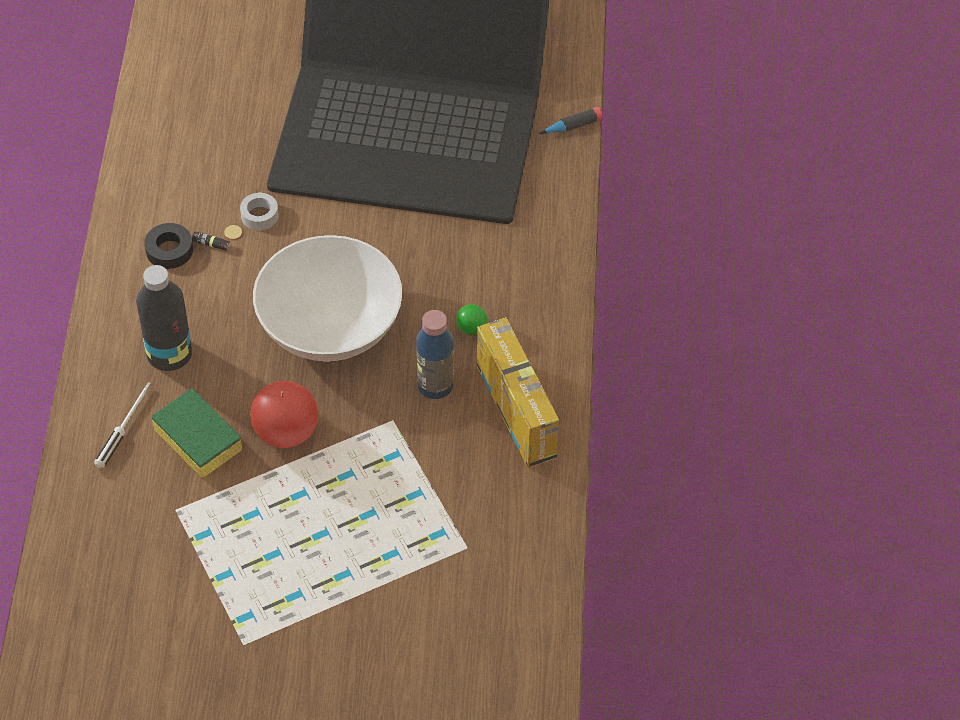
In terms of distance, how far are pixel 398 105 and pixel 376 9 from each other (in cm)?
13.7

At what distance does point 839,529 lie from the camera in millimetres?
3625

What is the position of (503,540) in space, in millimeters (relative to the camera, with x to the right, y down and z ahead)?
(29, 220, 2762)

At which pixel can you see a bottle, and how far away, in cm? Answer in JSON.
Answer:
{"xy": [163, 321], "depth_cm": 282.1}

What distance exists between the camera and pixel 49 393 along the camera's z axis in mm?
3769

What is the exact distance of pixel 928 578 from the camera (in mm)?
3574

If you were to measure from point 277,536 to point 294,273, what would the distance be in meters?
0.38

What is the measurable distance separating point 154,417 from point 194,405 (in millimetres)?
52

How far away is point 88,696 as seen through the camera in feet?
8.65

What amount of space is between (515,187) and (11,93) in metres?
1.44

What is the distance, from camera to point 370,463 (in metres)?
2.83

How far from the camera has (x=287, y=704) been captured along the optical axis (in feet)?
8.63

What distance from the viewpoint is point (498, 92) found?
10.412 feet

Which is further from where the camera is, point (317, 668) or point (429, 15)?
point (429, 15)

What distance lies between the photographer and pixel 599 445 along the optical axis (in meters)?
3.72

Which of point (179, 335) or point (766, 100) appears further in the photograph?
point (766, 100)

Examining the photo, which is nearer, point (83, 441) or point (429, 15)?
point (83, 441)

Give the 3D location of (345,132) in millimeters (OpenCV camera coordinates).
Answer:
(-186, -314, 3128)
